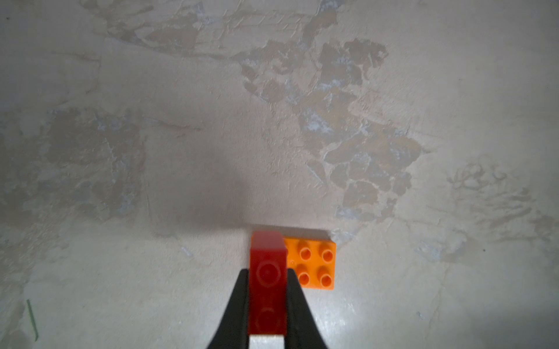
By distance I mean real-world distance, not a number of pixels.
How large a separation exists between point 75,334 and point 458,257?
29.2 cm

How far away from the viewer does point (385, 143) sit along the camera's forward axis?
0.160 m

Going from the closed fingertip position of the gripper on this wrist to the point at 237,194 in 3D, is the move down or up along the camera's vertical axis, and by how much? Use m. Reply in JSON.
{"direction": "up", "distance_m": 0.033}

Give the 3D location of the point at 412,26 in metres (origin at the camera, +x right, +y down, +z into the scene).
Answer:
(0.124, -0.116, 0.169)

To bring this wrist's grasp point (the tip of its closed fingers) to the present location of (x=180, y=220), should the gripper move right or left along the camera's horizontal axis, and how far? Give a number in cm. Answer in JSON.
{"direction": "left", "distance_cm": 6.7}

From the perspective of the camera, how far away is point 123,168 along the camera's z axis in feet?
0.487

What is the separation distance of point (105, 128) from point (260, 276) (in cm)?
15.9

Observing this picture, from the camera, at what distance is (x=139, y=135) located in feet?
0.494

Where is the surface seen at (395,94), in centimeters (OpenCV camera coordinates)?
(10.5, -5.8, 16.3)

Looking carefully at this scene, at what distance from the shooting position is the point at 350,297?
0.149 meters

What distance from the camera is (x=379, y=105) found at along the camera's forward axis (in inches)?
6.37

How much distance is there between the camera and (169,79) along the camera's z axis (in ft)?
0.509

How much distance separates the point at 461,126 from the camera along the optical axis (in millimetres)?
164

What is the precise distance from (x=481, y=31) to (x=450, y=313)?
22.5 cm

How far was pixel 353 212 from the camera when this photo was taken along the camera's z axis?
0.504 ft

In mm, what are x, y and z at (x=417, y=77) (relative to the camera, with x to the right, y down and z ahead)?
(125, -73, 166)

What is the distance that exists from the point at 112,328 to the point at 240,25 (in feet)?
0.778

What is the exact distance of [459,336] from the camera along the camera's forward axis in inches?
5.91

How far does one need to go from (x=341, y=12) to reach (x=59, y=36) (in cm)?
22.9

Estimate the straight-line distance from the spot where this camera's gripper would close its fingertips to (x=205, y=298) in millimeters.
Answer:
78

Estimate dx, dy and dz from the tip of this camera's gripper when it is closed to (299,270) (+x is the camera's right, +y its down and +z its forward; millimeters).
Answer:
(20, 16, 42)

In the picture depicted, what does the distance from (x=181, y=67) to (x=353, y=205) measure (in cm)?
17.1
